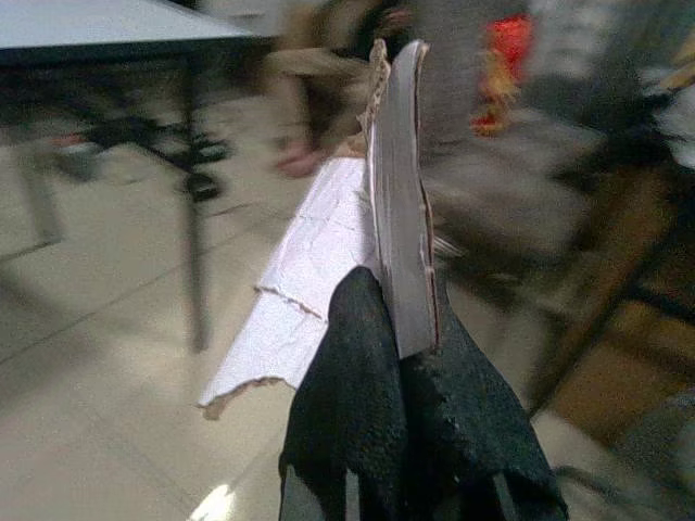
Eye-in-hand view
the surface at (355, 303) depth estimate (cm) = 7
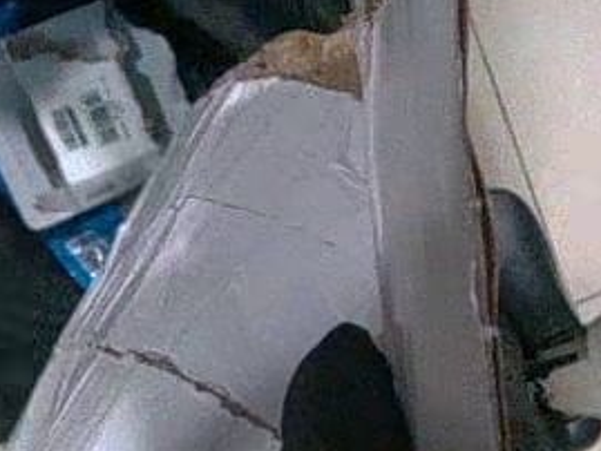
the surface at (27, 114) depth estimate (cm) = 50
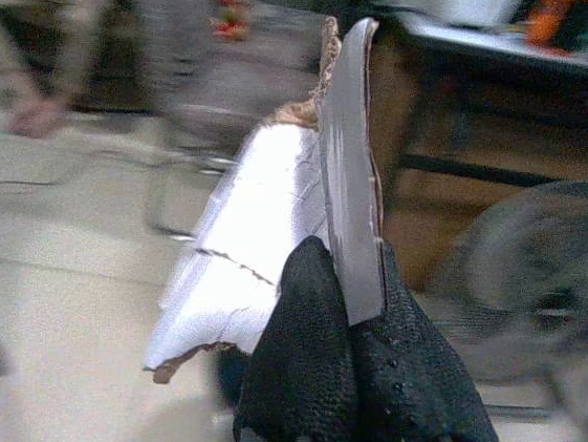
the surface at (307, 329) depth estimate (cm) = 6
